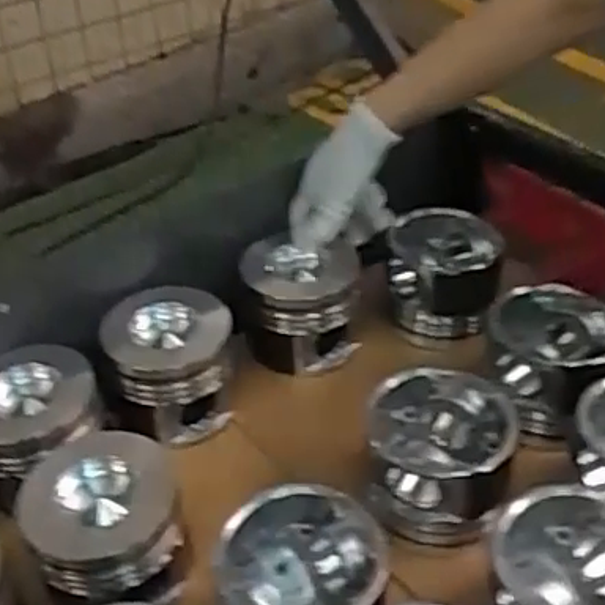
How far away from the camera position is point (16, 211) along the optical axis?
205.2cm

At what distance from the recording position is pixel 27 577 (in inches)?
24.50

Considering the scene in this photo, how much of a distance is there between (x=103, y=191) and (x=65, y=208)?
4.25 inches

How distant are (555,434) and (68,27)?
191.6 cm

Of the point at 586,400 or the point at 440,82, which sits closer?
the point at 586,400

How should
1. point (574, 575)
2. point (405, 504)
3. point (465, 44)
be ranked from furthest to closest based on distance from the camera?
point (465, 44)
point (405, 504)
point (574, 575)

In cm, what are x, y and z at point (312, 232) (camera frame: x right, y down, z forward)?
(1.0, -6.7, 84.6)

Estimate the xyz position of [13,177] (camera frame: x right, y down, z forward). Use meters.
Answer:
(-0.753, -0.326, 2.273)

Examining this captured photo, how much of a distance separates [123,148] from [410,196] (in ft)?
5.402

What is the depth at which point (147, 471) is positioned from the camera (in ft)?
2.197

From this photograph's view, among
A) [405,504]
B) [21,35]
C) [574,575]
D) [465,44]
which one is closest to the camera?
[574,575]

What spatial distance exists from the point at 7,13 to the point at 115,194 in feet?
1.985

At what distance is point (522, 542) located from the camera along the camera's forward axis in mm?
622

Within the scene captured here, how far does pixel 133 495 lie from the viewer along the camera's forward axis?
673 millimetres

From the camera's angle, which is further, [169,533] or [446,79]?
[446,79]

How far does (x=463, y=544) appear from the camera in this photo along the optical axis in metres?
0.680

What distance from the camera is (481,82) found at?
0.885 m

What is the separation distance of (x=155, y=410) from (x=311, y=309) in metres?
0.167

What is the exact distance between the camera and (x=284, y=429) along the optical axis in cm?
79.8

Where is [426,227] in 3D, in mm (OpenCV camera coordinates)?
(126, -76, 898)

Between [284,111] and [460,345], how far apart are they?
160.0cm

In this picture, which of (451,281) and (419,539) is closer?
(419,539)

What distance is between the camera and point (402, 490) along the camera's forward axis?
671 millimetres
